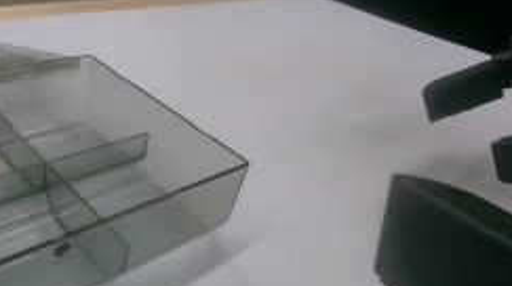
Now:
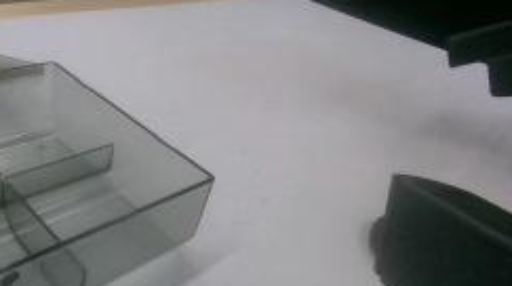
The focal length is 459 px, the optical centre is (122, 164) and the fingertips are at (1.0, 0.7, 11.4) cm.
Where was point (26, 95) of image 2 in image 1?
[61, 88]
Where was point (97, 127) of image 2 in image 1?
[132, 117]
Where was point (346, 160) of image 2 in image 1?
[374, 154]
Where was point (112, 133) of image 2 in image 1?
[147, 123]
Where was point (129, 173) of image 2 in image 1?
[162, 162]
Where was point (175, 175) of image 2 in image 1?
[210, 161]
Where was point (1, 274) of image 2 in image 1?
[42, 248]
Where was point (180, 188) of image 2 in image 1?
[215, 172]
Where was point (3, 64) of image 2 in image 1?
[40, 57]
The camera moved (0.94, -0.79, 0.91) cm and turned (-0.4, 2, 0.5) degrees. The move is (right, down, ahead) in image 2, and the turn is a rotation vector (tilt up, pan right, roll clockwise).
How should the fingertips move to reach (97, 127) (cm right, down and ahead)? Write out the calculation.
In image 1: (132, 117)
Lens distortion: small
Corrected for the turn = (132, 117) rotated by (0.4, -2, -0.5) degrees = (116, 114)
Shift in x = 116 - 97 = 19 px
Pixels from centre = 116 - 122 = -6 px
Depth = (focal length * move right - pixels from centre * move ahead) / shift = (459 * 0.94 - (-6) * 0.91) / 19 = (431.46 - (-5.46)) / 19 = 436.92 / 19 = 23.0 cm
Right of the camera = (x - centre x) * depth / focal length = (97 - 122) * 23.0 / 459 = -1.3 cm
Down from the camera = (y - centre y) * depth / focal length = (127 - 164) * 23.0 / 459 = -1.9 cm
From the fingertips = (right, down, depth) - fingertips = (-1.3, -1.9, 23.0) - (1.0, 0.7, 11.4) = (-2.3, -2.6, 11.6) cm
If I closed now, would that point be between the fingertips? no
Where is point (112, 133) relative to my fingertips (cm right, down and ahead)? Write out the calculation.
In image 1: (147, 123)
Lens distortion: small
Corrected for the turn = (147, 123) rotated by (0.4, -2, -0.5) degrees = (131, 120)
Shift in x = 131 - 112 = 19 px
Pixels from centre = 131 - 122 = 9 px
Depth = (focal length * move right - pixels from centre * move ahead) / shift = (459 * 0.94 - 9 * 0.91) / 19 = (431.46 - 8.19) / 19 = 423.27 / 19 = 22.3 cm
Right of the camera = (x - centre x) * depth / focal length = (112 - 122) * 22.3 / 459 = -0.5 cm
Down from the camera = (y - centre y) * depth / focal length = (133 - 164) * 22.3 / 459 = -1.5 cm
From the fingertips = (right, down, depth) - fingertips = (-0.5, -1.5, 22.3) - (1.0, 0.7, 11.4) = (-1.5, -2.2, 10.9) cm
If I closed now, would that point be between the fingertips? no
